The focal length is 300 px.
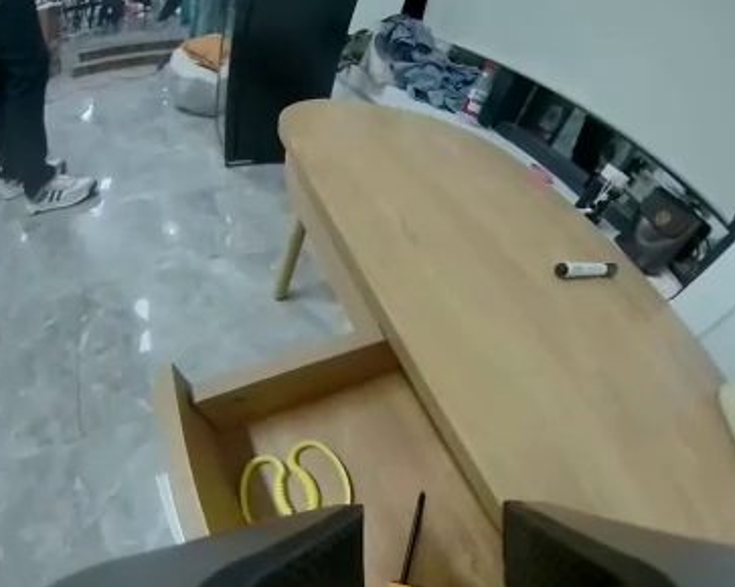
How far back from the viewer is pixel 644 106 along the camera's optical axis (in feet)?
1.735

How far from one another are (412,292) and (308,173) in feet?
0.603

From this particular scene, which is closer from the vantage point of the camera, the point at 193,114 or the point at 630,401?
the point at 630,401

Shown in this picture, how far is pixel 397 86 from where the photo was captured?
1.174m

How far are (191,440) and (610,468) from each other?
27.5 cm

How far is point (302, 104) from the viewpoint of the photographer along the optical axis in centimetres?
50.4

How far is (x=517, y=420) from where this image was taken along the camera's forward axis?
0.524 feet

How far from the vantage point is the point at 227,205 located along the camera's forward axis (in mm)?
1043

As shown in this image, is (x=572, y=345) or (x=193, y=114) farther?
(x=193, y=114)

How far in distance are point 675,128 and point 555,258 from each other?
0.613 metres

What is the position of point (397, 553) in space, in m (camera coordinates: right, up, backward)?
(0.014, -0.191, -0.176)

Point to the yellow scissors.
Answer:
(292,482)

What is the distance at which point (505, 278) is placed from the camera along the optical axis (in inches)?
10.40

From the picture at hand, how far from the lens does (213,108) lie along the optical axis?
5.106 ft

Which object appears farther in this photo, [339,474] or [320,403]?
[320,403]

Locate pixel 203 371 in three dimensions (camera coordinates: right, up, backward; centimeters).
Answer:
(-35.1, -15.2, -61.6)

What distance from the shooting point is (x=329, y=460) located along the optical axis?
0.739 feet

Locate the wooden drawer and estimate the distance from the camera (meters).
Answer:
(193,452), 0.160 meters

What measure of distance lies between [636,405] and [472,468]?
182 millimetres
